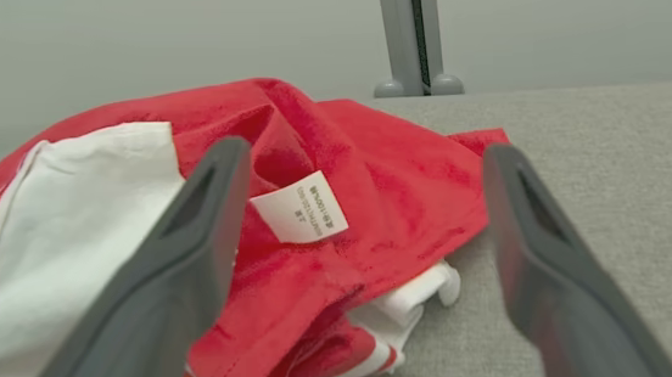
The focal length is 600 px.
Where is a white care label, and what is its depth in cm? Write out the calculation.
Position in the image: (303, 213)
Edge pixels: (269, 226), (334, 199)
Size in the image = √((334 - 269)² + (226 - 199)²) = 70 px
Actual size ≈ 2.7 cm
Distance from the camera = focal length · actual size / size in the image = 600 · 2.7 / 70 = 23.1 cm
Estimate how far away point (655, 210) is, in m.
0.272
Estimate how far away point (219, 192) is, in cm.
9.2
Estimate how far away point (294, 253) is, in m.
0.233
